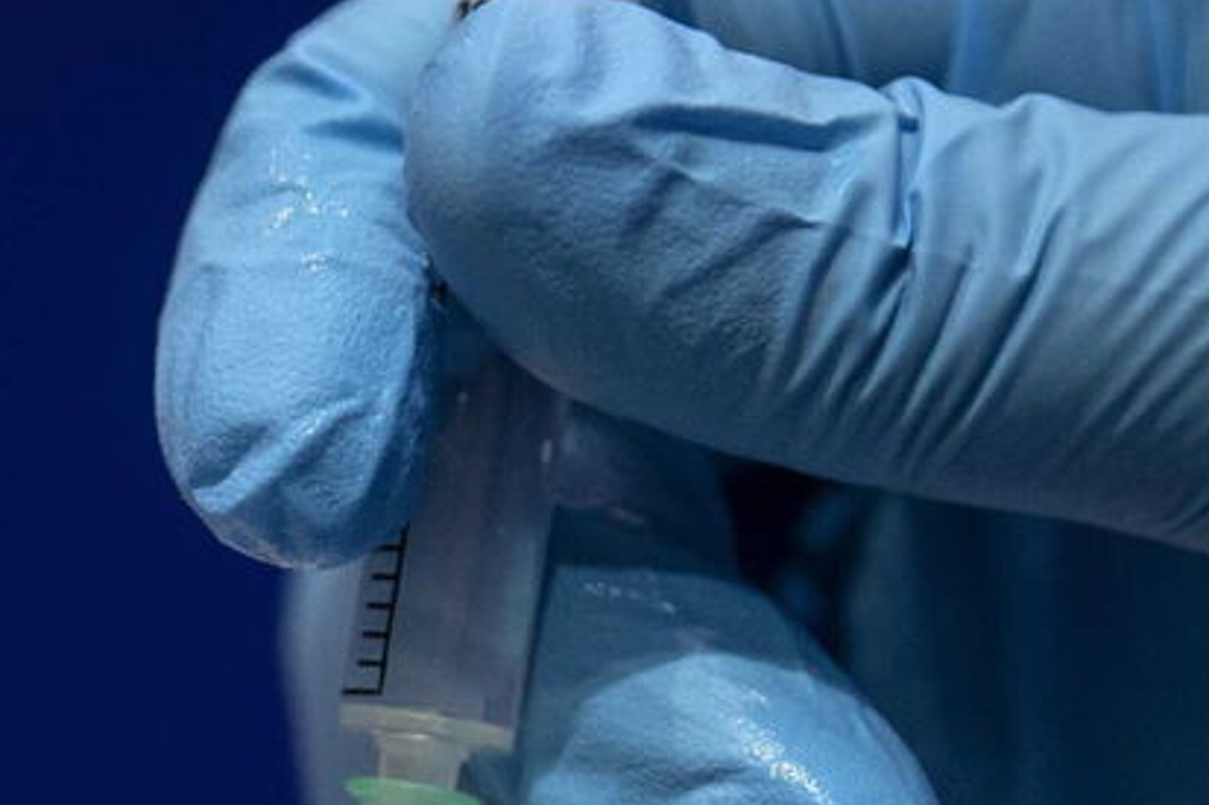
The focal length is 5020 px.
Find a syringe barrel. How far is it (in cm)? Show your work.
Pixel: (463, 575)
Endpoints: (417, 736), (519, 370)
Span in pixels = √((519 - 417)² + (736 - 370)²) = 380 px
Physical span ≈ 2.2 cm
Depth = focal length · physical span / span in pixels = 5020 · 2.2 / 380 = 29.1 cm
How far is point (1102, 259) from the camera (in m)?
0.27
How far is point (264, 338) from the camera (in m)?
0.28
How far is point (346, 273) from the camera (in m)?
0.28
